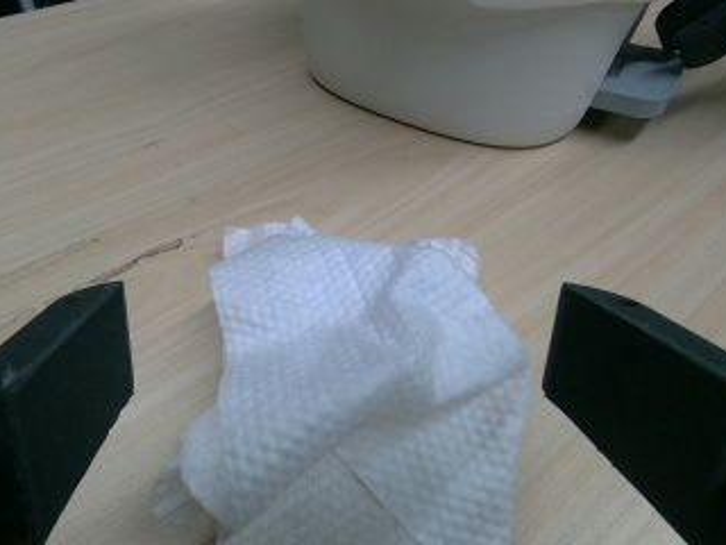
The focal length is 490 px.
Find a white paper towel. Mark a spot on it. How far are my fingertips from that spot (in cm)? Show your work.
Where the fingertips would meet: at (336, 305), depth ≈ 11.4 cm
White paper towel: at (407, 459), depth ≈ 13.5 cm
Forward = object depth - fingertip depth = 13.5 - 11.4 = 2.1 cm
Right of the fingertips ≈ 2.1 cm
Down from the fingertips ≈ 4.4 cm
Distance = √(forward² + right² + down²) = √(2.1² + 2.1² + 4.4²) = 5.3 cm
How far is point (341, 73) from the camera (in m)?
0.290
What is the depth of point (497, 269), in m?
0.209
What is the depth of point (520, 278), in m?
0.205
